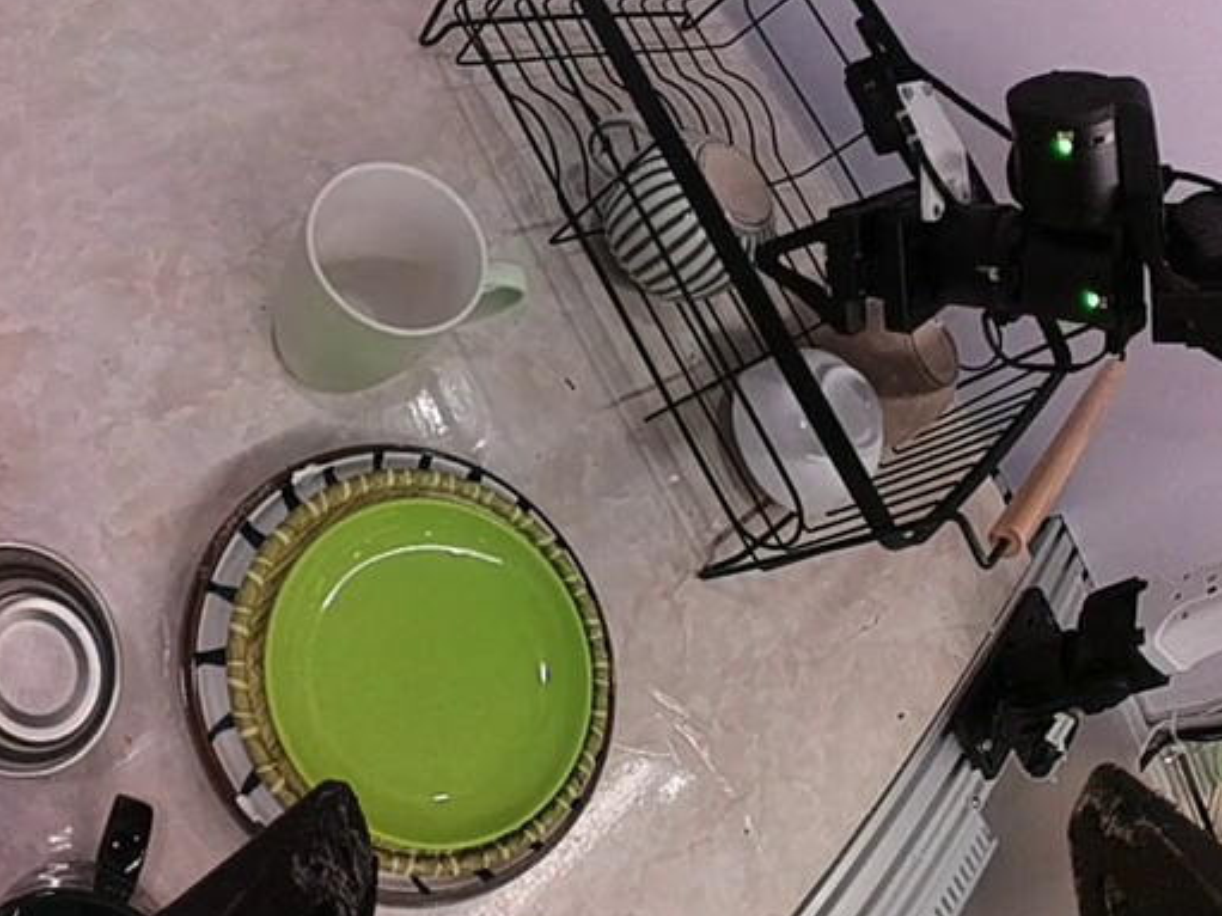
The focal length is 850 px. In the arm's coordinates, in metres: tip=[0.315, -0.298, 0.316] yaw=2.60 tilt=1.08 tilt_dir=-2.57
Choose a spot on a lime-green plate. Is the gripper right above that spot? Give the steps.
Lime-green plate: pixel (426, 654)
Where the gripper would land: (266, 782)
Gap right in the image ≈ 0.058 m
Gap up in the image ≈ 0.064 m
Image right, in the arm's axes = (cos(yaw), sin(yaw)) = (cos(2.60), sin(2.60)) = (-0.857, 0.516)
Image up, in the arm's axes = (-sin(yaw), cos(yaw)) = (-0.516, -0.857)
Move = gap right × image right + gap up × image up = 0.058 × (-0.857, 0.516) + 0.064 × (-0.516, -0.857) = (-0.083, -0.025) m
Goal = tip + move = (0.315, -0.298) + (-0.083, -0.025) = (0.232, -0.323) m
Distance to move = √((-0.083)² + (-0.025)²) = 0.087 m
Lined up (within 0.02 m)? 0.087 ≥ 0.02, so no
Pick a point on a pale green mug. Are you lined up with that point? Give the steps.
Pale green mug: pixel (388, 266)
Where the gripper would land: (266, 782)
Gap right in the image ≈ 0.012 m
Gap up in the image ≈ 0.240 m
Image right, in the arm's axes = (cos(yaw), sin(yaw)) = (cos(2.60), sin(2.60)) = (-0.857, 0.516)
Image up, in the arm's axes = (-sin(yaw), cos(yaw)) = (-0.516, -0.857)
Move = gap right × image right + gap up × image up = 0.012 × (-0.857, 0.516) + 0.240 × (-0.516, -0.857) = (-0.134, -0.199) m
Goal = tip + move = (0.315, -0.298) + (-0.134, -0.199) = (0.181, -0.497) m
Distance to move = √((-0.134)² + (-0.199)²) = 0.240 m
Lined up (within 0.02 m)? 0.240 ≥ 0.02, so no
